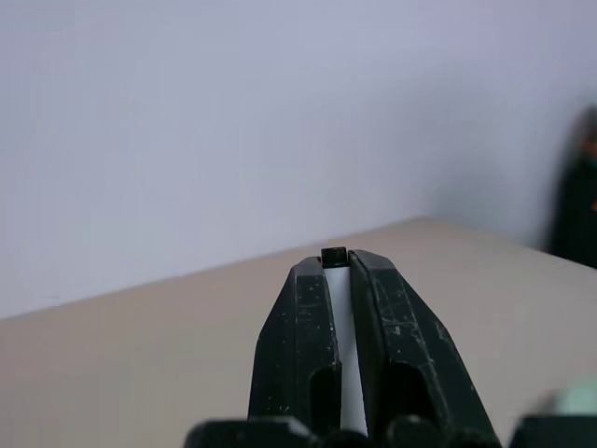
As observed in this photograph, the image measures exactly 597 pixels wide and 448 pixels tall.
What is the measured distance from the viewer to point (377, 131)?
2.708 ft

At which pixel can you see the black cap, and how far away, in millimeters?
(334, 257), 96 millimeters

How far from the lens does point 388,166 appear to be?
34.20 inches

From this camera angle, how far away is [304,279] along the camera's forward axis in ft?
0.260

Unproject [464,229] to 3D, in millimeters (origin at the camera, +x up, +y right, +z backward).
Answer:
(-8, 386, -859)

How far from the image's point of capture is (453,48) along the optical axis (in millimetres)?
839

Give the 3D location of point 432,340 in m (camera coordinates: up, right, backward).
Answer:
(-0.020, 0.023, -0.064)

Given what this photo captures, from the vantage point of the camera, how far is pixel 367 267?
0.270 ft

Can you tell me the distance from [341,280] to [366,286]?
17 mm

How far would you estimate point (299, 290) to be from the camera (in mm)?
75

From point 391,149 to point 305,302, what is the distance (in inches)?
32.94

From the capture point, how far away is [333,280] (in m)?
0.092

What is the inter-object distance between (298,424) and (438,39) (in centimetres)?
93.9

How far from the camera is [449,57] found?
2.766ft

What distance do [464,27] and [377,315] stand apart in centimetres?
96.8
